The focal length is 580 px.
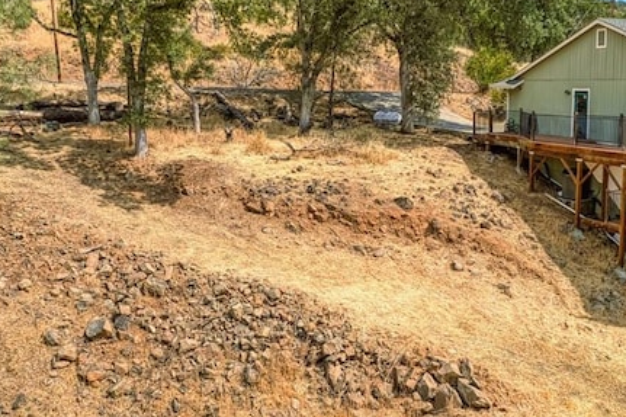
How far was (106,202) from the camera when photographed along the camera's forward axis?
50.5 ft

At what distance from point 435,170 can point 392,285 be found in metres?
6.42

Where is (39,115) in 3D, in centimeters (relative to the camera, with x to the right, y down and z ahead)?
(-1029, -353, 2247)

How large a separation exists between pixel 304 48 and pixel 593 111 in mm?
11125

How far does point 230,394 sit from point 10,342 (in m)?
4.19

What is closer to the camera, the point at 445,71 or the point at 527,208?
the point at 527,208

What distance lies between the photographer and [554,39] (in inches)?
1050

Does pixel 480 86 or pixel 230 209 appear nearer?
pixel 230 209

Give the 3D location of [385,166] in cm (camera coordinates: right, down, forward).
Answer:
(225, -130, 1777)

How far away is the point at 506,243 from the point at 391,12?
1093 centimetres

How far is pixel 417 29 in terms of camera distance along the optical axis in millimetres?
22290

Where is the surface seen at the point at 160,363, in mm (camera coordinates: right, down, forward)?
(-2592, 2652, 10168)

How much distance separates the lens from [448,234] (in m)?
14.5

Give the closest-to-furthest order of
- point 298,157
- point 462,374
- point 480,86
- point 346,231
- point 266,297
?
point 462,374 < point 266,297 < point 346,231 < point 298,157 < point 480,86

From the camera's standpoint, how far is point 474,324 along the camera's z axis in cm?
1133

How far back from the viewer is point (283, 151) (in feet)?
62.8

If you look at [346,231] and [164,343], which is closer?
[164,343]

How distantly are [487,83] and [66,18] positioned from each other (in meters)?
20.5

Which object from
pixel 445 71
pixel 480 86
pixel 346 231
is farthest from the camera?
pixel 480 86

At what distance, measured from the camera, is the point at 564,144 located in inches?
655

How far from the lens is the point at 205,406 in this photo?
939 cm

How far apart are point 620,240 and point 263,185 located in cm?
963

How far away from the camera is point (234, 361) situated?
1010 cm
